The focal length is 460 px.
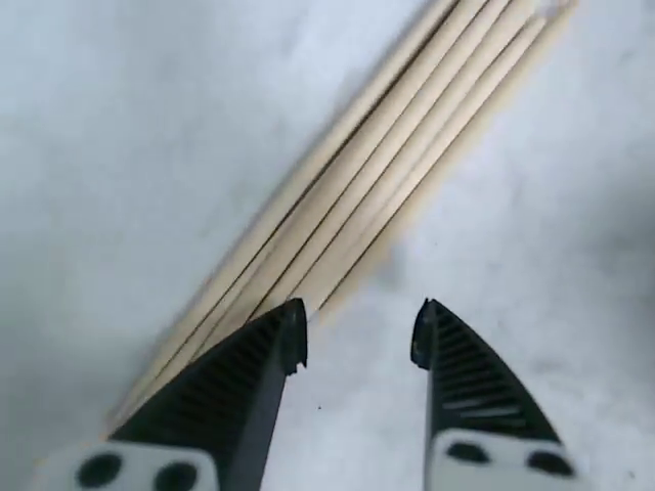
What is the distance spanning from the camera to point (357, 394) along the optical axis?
156 mm

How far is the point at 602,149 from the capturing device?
0.145 meters

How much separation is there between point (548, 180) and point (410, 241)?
4.7cm

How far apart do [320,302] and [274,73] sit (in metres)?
0.076

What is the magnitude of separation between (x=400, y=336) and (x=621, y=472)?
0.084 metres

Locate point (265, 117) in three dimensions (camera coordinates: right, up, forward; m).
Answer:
(-0.018, 0.040, 0.152)

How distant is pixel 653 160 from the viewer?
0.472ft

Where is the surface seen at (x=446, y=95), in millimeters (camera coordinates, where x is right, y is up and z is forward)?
(39, 45, 146)

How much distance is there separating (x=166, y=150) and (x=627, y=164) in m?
0.147

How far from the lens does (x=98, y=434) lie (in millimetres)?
161

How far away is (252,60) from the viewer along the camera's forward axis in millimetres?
151

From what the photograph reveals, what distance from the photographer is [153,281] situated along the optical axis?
0.158 m

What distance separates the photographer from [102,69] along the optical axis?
6.11 inches

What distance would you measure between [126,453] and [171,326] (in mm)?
83

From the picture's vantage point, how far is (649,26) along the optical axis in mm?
141

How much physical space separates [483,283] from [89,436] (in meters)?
0.144

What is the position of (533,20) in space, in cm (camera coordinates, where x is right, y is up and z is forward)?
(6.5, 6.7, 14.3)

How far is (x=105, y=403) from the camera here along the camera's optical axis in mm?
161
